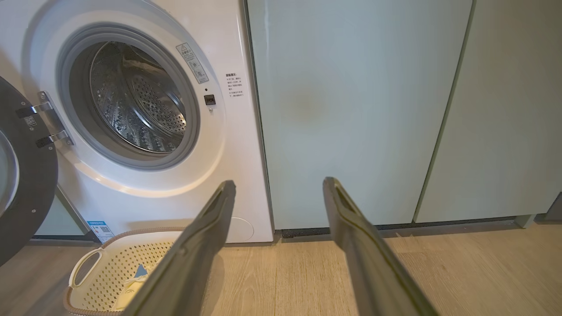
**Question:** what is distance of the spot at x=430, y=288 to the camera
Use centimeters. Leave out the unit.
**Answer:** 54.8

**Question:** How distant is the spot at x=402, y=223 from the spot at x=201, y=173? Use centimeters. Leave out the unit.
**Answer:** 59.5

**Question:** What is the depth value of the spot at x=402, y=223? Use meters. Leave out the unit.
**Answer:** 0.637

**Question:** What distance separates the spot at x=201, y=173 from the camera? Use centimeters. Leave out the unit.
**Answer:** 57.4

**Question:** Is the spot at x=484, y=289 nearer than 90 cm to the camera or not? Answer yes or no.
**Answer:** yes

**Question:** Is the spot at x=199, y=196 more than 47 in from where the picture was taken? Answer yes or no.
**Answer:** no

